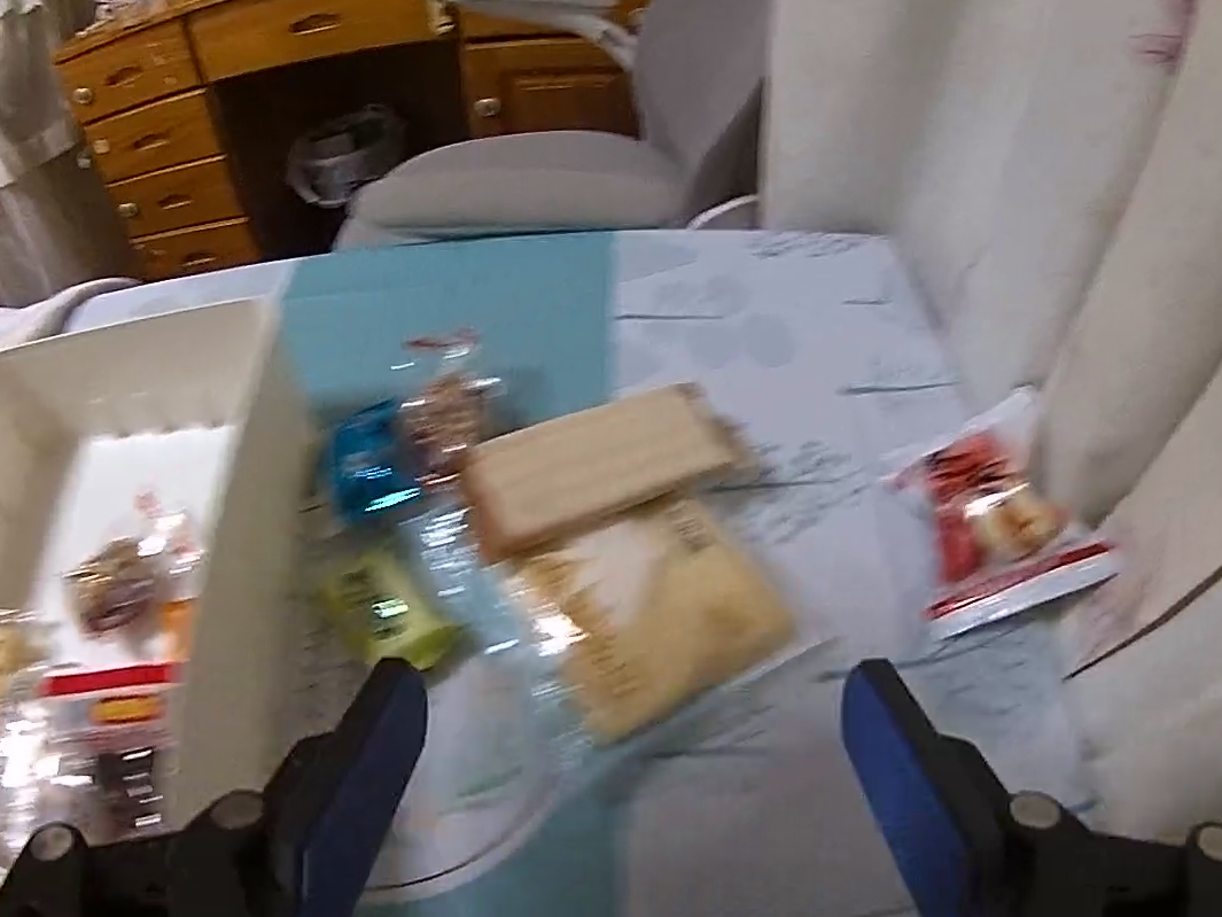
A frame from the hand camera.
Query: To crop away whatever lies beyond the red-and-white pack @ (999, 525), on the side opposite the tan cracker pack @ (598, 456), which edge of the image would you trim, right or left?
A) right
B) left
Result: A)
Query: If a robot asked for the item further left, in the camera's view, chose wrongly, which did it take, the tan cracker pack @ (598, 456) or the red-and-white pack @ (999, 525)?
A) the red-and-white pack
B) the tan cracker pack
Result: A)
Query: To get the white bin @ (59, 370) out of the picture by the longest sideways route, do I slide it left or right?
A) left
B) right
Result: B)
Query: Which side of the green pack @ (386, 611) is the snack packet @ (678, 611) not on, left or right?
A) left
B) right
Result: A)
